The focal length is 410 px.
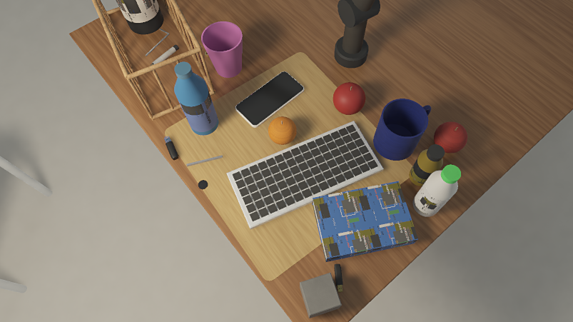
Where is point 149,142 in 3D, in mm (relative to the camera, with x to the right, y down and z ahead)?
(-600, -81, 1796)

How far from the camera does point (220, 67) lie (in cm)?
92.8

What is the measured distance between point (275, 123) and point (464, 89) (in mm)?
459

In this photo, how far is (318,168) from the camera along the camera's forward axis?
33.01 inches

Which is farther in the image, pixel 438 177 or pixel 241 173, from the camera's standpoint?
pixel 241 173

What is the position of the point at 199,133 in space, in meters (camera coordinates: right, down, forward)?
(-0.191, -0.059, 0.895)

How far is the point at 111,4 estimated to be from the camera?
216.7 cm

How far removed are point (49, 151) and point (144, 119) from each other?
3.668 feet

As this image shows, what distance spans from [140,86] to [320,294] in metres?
0.631

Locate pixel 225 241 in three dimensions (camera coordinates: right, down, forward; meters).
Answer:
(-0.236, 0.315, 1.593)

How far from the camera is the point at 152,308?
1492 mm

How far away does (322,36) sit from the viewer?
101.8cm

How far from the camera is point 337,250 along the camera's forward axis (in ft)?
2.452

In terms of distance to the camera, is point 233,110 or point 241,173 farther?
point 233,110

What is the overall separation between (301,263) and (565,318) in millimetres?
1239

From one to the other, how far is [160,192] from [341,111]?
3.478 ft

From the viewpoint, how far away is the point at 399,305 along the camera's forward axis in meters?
1.470

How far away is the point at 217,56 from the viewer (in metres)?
0.886

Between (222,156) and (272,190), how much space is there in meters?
0.138

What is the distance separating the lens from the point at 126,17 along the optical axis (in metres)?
0.994

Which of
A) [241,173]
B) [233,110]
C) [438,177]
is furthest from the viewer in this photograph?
[233,110]

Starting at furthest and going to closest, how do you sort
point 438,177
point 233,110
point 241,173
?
point 233,110 > point 241,173 > point 438,177
